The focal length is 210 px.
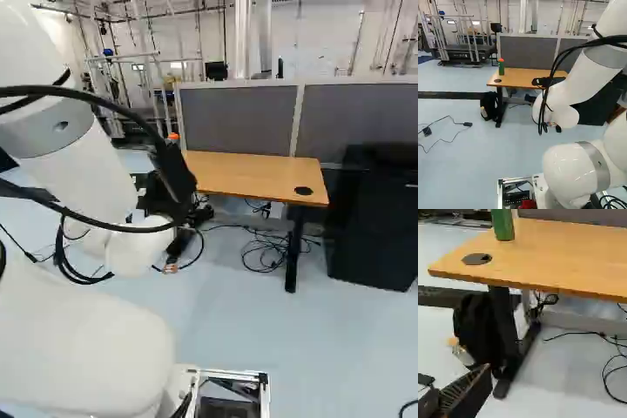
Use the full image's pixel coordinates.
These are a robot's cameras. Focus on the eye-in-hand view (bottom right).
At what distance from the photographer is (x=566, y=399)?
1.04 m

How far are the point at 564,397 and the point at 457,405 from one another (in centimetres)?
102.6

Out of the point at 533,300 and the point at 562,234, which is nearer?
the point at 562,234

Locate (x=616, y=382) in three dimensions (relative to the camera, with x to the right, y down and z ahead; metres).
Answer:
(0.508, 0.382, 1.055)

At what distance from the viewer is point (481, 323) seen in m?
1.15

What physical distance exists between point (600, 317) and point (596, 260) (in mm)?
694

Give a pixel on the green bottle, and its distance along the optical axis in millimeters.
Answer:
(502, 213), 818 millimeters

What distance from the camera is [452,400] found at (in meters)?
0.14

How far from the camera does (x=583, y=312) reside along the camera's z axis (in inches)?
54.03

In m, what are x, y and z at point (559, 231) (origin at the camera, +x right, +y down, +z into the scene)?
(0.164, -0.366, 0.945)

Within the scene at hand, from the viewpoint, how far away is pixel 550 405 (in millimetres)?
1038

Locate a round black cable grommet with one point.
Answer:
[478,259]

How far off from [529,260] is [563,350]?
0.74 m

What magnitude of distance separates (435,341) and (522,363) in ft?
2.05

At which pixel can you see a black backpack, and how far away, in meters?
[478,331], 1.144 meters

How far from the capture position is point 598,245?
793 mm

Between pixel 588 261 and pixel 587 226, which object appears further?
pixel 587 226

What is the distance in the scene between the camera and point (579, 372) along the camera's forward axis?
3.794ft

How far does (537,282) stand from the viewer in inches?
24.34

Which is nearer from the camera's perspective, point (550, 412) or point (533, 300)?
point (550, 412)
